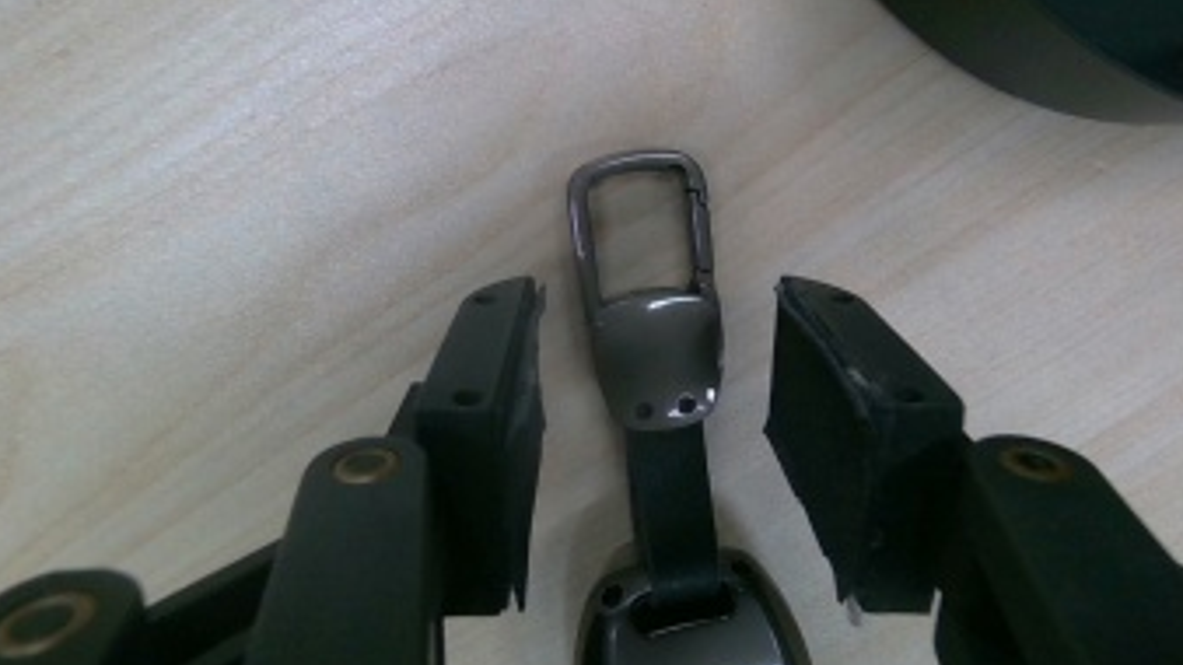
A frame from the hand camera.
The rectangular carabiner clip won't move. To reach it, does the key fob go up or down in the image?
up
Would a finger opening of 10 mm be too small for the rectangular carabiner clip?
yes
